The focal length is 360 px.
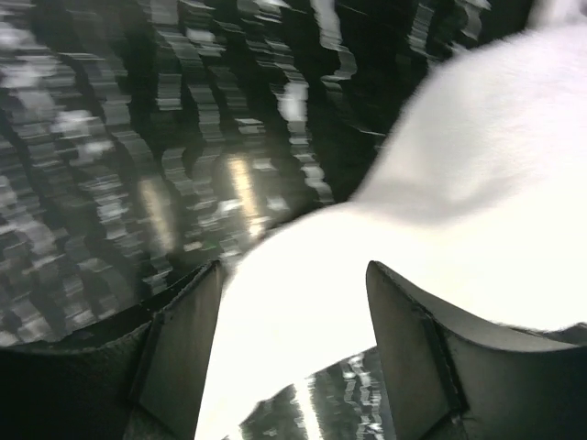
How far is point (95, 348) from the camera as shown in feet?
0.208

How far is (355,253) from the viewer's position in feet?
0.968

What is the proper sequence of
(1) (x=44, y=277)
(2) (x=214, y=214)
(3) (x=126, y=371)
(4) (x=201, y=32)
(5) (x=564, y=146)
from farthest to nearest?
(1) (x=44, y=277), (2) (x=214, y=214), (4) (x=201, y=32), (5) (x=564, y=146), (3) (x=126, y=371)

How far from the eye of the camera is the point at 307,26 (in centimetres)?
24.4

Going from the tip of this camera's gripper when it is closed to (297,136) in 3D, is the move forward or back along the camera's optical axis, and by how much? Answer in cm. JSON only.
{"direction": "forward", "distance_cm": 12.3}

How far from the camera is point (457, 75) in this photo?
0.240m

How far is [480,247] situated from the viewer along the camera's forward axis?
27.8 cm

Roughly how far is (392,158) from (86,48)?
0.249 metres

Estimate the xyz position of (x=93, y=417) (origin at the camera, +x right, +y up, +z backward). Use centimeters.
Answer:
(-3.5, -3.4, -6.1)

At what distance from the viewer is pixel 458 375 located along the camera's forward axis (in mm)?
68

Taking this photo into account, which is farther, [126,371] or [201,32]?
[201,32]

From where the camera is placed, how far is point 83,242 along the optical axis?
34.0 cm

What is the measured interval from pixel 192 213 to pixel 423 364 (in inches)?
10.15

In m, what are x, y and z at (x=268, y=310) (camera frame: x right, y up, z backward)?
(-0.027, -0.079, -0.330)

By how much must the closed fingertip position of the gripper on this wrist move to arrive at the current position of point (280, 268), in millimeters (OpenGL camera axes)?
(-13, -19, -163)

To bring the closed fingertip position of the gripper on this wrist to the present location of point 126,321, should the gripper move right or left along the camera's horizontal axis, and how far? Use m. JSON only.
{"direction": "left", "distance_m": 0.040}

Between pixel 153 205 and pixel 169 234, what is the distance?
0.093 feet

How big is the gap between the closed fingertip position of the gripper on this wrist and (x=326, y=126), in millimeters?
150

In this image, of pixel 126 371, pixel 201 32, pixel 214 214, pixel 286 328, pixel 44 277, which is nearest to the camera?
pixel 126 371

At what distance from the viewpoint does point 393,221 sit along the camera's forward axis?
0.280 meters

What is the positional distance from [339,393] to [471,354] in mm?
327

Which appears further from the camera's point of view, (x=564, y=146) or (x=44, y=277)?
(x=44, y=277)

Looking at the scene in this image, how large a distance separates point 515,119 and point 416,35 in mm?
86

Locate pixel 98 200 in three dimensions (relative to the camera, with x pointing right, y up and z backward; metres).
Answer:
(-0.178, 0.021, -0.320)

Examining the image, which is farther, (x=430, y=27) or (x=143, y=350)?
(x=430, y=27)

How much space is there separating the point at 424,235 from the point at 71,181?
307 millimetres

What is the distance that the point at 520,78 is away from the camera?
227 mm
